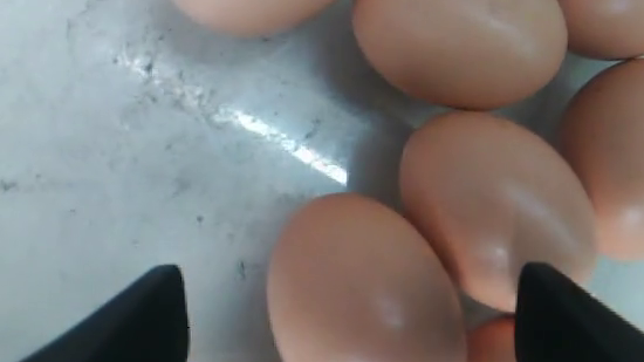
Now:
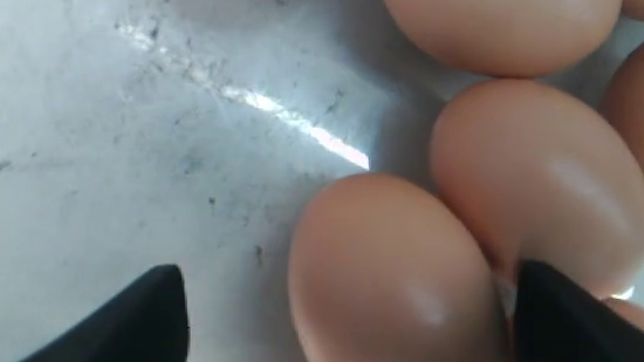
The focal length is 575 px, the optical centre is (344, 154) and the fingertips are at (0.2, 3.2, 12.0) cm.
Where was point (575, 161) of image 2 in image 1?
[529, 185]
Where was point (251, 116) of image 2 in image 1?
[236, 142]
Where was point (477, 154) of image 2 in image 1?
[439, 177]
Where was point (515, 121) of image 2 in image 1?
[474, 148]
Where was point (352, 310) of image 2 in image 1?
[326, 316]
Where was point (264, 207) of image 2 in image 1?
[247, 225]
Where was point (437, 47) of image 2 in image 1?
[404, 81]
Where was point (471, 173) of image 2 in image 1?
[434, 195]
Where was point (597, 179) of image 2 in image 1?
[546, 202]
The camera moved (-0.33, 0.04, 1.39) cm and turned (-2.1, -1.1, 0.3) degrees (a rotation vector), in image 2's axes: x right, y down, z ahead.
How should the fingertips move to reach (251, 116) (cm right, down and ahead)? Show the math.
In image 1: (236, 142)
Lens distortion: small
Without the rotation = (236, 142) rotated by (2.1, 1.1, -0.3) degrees = (247, 122)
Disparity in y = 122 - 116 = 6 px, too small to triangulate
Estimated depth ≈ 14.1 cm
Right of the camera = (x - centre x) * depth / focal length = (251 - 344) * 14.1 / 575 = -2.3 cm
Down from the camera = (y - centre y) * depth / focal length = (116 - 154) * 14.1 / 575 = -0.9 cm
Offset = (right, down, depth) - fingertips = (-2.3, -0.9, 14.1) - (0.2, 3.2, 12.0) = (-2.5, -4.1, 2.1) cm
Between the fingers? no
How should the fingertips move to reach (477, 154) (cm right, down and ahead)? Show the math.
In image 1: (439, 177)
Lens distortion: small
Without the rotation = (439, 177) rotated by (2.1, 1.1, -0.3) degrees = (450, 155)
Disparity in x = 450 - 477 = -27 px
Pixels from centre = 450 - 344 = 106 px
Depth = (focal length * move right - pixels from centre * move ahead) / disparity = (575 * (-0.33) - 106 * 1.39) / (-27) = (-189.75 - 147.34) / (-27) = -337.09 / (-27) = 12.5 cm
Right of the camera = (x - centre x) * depth / focal length = (477 - 344) * 12.5 / 575 = 2.9 cm
Down from the camera = (y - centre y) * depth / focal length = (154 - 154) * 12.5 / 575 = 0.0 cm
Offset = (right, down, depth) - fingertips = (2.9, 0.0, 12.5) - (0.2, 3.2, 12.0) = (2.7, -3.2, 0.5) cm
Between the fingers? no
